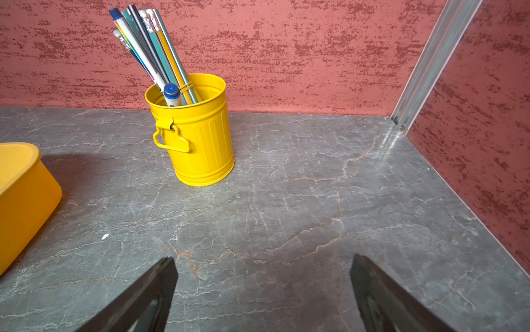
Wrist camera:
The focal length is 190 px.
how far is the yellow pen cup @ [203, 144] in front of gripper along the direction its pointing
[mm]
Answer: Approx. 147 mm
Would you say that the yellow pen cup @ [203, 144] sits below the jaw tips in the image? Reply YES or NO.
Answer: NO
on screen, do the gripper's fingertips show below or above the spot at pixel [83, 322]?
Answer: Above
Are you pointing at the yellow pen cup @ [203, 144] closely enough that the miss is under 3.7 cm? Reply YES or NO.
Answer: NO
